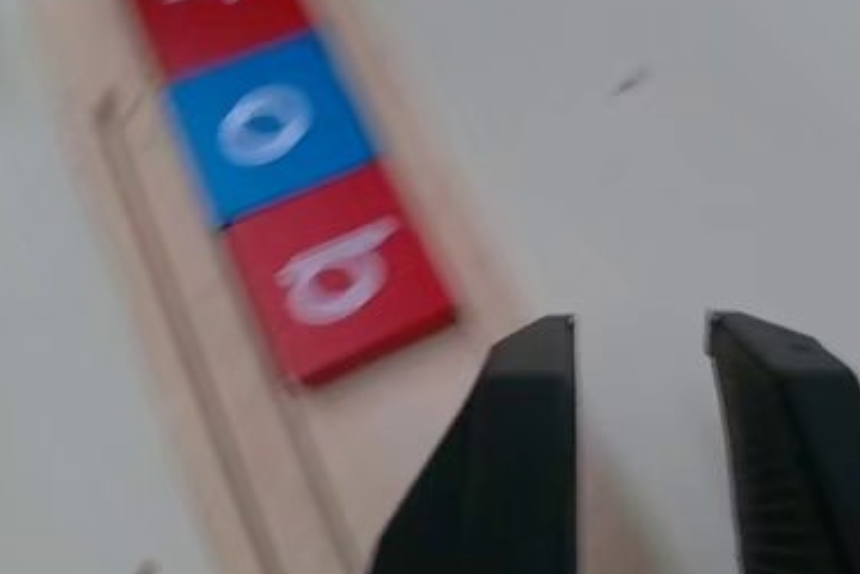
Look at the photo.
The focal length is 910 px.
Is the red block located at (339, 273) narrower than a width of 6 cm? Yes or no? yes
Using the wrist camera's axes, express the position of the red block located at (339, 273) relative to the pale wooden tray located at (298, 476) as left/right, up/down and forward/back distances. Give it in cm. right 0.5 / up 3.3 / forward 0.6
